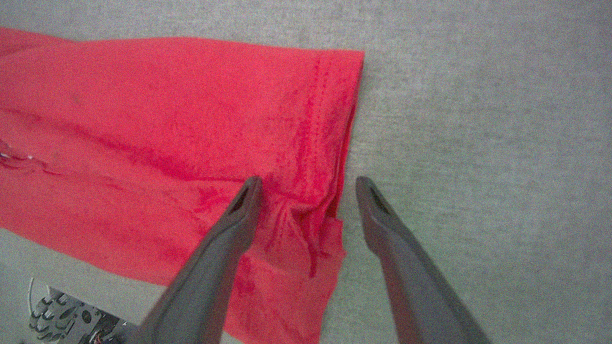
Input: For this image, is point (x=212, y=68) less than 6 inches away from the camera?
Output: yes
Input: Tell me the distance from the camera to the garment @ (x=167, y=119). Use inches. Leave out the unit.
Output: 5.2
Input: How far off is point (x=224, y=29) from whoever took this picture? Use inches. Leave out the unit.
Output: 4.9
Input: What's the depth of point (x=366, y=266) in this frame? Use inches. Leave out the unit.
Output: 4.6
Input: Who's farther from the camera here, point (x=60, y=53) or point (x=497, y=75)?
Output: point (x=60, y=53)
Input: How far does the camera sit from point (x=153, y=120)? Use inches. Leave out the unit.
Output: 5.2
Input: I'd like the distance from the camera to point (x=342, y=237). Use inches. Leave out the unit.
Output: 4.7
